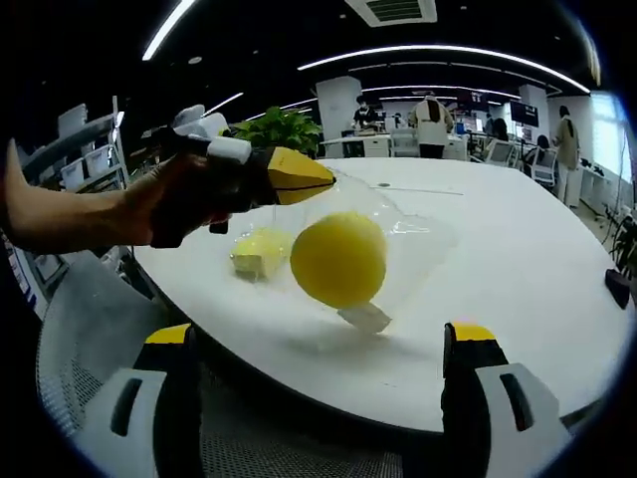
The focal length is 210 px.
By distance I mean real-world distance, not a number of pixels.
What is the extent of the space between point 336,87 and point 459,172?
5.473 metres

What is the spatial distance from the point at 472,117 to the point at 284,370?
11.802 feet

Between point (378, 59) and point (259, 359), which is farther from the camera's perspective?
point (378, 59)

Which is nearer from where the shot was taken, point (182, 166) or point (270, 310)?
point (182, 166)

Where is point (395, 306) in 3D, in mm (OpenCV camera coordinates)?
(88, 83, 224)

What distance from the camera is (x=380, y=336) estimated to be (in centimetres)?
19.3

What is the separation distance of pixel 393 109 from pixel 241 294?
666.0 cm

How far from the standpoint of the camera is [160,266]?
1.295ft

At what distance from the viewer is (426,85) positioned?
427.1 cm

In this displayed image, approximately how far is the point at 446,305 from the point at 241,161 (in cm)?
25.6

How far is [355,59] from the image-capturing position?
349.3cm

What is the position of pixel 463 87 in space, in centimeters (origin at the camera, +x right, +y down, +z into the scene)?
(403.8, -418.3, 374.4)

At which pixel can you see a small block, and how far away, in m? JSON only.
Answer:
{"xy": [258, 255], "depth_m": 0.300}

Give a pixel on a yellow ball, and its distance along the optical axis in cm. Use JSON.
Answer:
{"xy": [338, 258], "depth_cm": 14.6}

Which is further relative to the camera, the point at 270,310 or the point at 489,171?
the point at 489,171

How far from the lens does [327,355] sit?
0.184 meters

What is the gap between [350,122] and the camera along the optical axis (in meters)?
4.947

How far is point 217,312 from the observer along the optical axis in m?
0.256

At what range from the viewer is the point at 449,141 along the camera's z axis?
226.4 centimetres

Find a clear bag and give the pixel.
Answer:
(408, 239)
